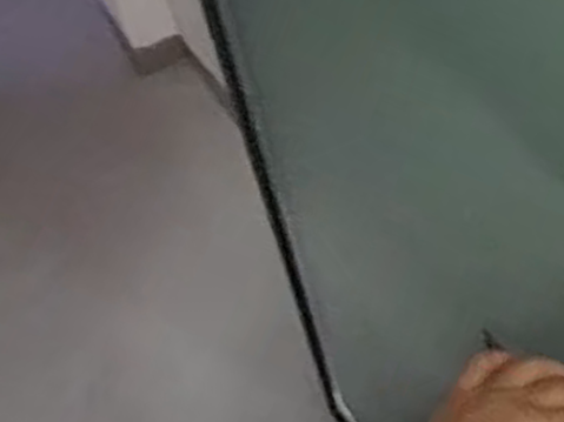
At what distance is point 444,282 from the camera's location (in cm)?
162.7

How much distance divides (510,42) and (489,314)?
48.2cm

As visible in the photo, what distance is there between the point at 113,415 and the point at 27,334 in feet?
0.804

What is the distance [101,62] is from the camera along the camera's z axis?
2.287 metres

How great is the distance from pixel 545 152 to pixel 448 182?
0.586 ft

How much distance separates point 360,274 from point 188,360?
0.517 m

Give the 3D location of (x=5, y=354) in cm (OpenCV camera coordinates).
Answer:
(-54.1, 28.1, 201.4)

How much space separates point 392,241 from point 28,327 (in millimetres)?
825

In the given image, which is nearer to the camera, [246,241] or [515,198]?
[515,198]

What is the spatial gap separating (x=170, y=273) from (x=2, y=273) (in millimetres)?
335

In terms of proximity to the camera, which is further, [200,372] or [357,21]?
[200,372]

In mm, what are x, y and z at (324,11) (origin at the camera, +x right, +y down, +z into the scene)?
(68, -318, 1452)

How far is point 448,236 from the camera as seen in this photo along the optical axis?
1614mm

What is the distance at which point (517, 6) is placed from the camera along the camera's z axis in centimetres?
143.9

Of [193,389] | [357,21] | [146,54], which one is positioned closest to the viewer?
[357,21]

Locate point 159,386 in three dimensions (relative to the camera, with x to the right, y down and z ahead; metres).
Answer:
(-0.238, 0.353, 1.999)

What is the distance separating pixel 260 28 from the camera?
1.438 metres

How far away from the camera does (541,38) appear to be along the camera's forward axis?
1.460 metres

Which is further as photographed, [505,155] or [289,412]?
[289,412]

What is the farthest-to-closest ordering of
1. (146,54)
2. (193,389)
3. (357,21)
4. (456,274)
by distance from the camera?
1. (146,54)
2. (193,389)
3. (456,274)
4. (357,21)

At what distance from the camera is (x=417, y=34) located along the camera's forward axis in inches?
58.47

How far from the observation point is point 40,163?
2.178 m

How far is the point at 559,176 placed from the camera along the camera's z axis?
1.547 m
